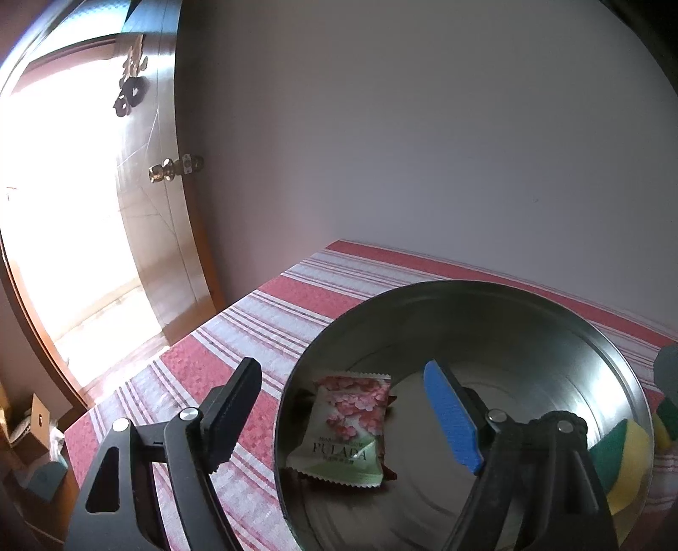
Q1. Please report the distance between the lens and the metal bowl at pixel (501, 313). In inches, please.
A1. 8.4

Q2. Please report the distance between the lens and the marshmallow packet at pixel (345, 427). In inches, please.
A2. 5.0

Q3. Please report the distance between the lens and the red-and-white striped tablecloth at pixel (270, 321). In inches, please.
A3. 11.8

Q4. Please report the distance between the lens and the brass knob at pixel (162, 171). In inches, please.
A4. 19.9

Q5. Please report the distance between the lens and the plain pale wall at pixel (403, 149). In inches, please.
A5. 14.9

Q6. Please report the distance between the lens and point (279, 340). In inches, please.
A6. 10.6

